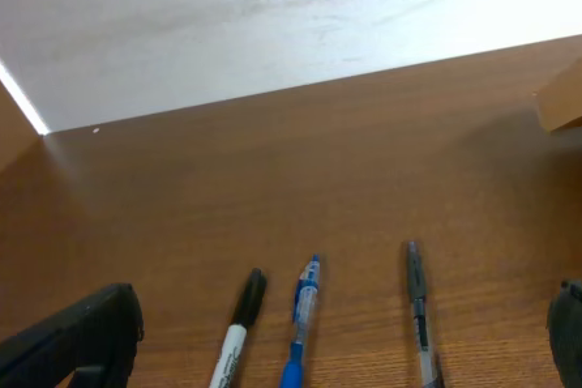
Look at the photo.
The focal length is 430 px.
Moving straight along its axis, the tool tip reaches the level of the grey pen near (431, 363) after 9 centimeters.
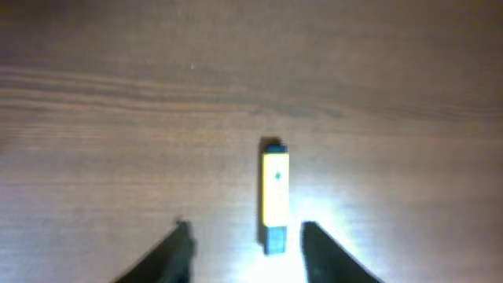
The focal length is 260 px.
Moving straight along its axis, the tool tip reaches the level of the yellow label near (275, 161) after 15 centimeters.
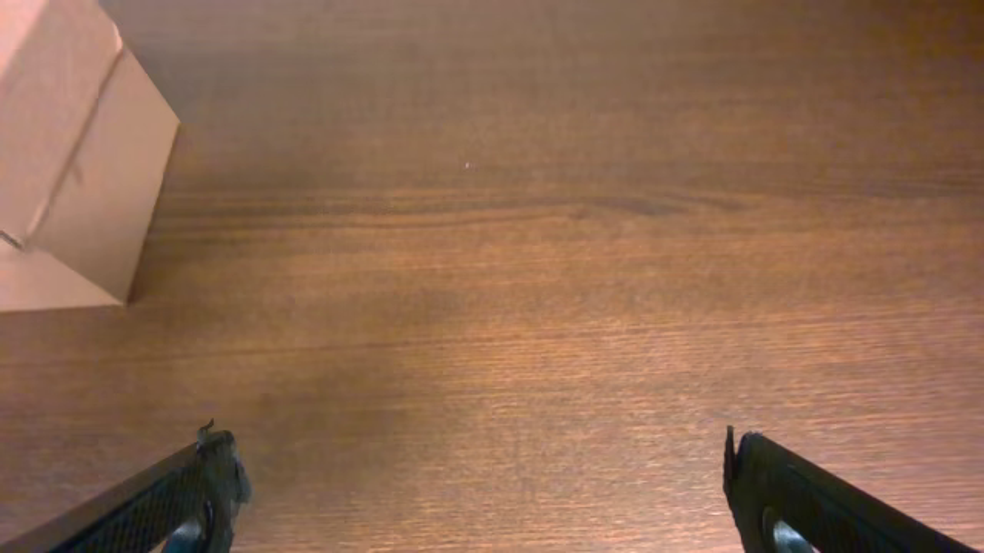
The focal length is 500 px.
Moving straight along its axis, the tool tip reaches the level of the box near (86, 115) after 18 centimeters.
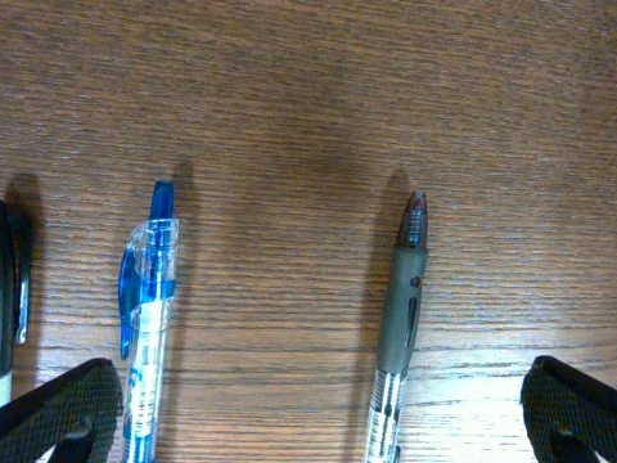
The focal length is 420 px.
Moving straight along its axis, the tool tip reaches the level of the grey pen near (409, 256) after 4 centimeters.
